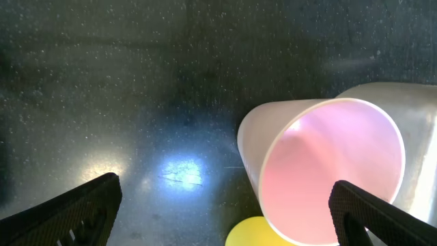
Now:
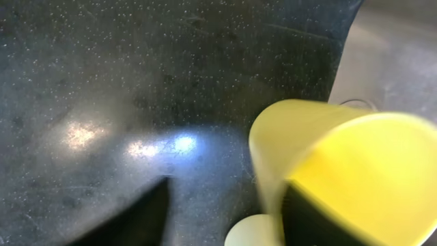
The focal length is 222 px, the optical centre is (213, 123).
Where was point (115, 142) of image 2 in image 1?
out of view
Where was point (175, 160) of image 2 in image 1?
out of view
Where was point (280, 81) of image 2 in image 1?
[247, 200]
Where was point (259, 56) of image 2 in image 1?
[226, 185]
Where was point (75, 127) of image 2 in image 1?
out of view
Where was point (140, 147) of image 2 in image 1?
out of view
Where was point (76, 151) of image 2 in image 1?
out of view
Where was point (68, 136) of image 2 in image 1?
out of view
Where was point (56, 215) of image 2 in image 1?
out of view
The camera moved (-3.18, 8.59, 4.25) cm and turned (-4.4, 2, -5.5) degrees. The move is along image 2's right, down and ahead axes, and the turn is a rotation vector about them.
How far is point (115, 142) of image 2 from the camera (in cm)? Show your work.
Same point in image 1: out of view, so can't triangulate
Depth by eye ≈ 14.7 cm
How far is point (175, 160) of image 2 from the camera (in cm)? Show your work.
Same point in image 1: out of view, so can't triangulate
Depth by eye ≈ 15.9 cm
